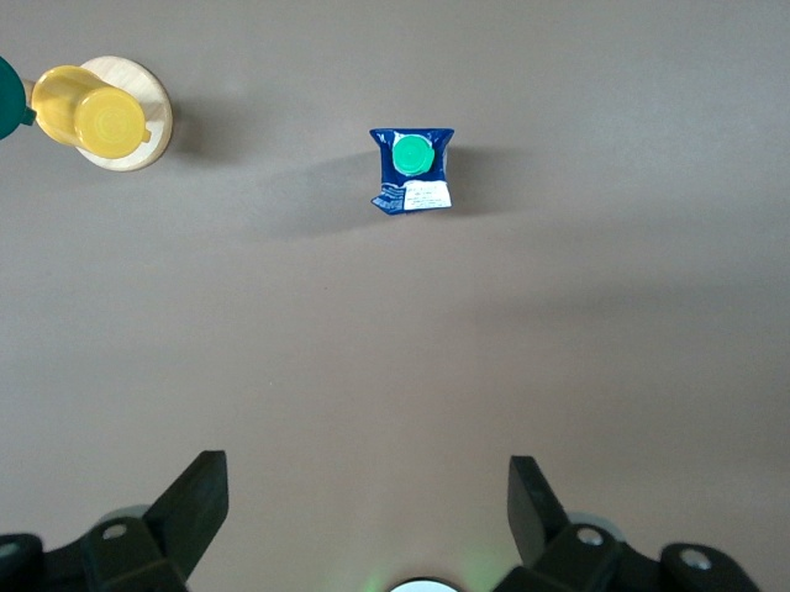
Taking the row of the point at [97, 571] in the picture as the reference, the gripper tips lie above it.
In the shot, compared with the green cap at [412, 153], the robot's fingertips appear lower.
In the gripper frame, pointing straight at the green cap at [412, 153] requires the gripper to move up.
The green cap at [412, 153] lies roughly 291 millimetres from the fingertips.
